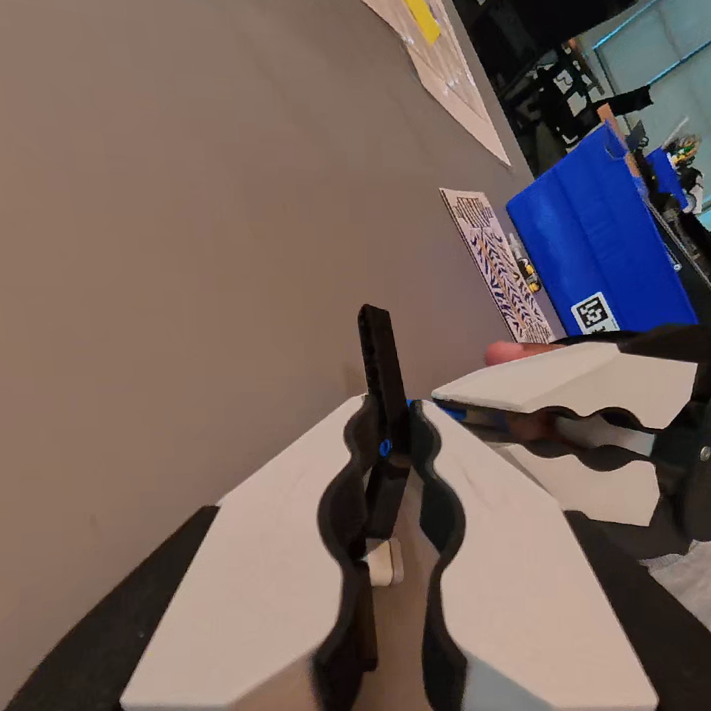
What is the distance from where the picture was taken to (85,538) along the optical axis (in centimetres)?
11.2

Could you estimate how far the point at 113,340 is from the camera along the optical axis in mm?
143

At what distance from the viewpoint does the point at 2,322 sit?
12.5 centimetres

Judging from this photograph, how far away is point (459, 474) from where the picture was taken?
0.328 ft

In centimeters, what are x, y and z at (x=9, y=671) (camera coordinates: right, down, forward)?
(-6.0, 5.6, 9.1)

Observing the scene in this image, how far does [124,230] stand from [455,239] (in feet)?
0.845

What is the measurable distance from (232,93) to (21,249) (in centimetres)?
13.3

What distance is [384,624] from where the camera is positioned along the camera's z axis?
16.1cm

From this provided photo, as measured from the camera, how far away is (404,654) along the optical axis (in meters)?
0.160

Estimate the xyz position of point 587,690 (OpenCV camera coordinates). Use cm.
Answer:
(2.8, 4.1, 5.7)

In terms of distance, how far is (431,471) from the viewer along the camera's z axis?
0.102 meters

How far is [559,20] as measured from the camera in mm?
2355

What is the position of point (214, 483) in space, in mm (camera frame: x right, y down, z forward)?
(-36, 36, 142)

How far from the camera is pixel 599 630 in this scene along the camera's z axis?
2.54 inches
